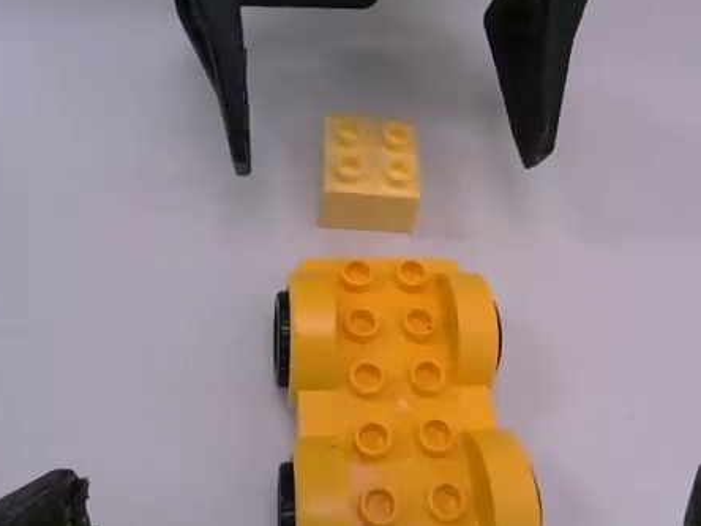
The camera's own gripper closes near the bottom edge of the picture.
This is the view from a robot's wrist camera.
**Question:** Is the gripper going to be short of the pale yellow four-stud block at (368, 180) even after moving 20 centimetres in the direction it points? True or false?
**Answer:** False.

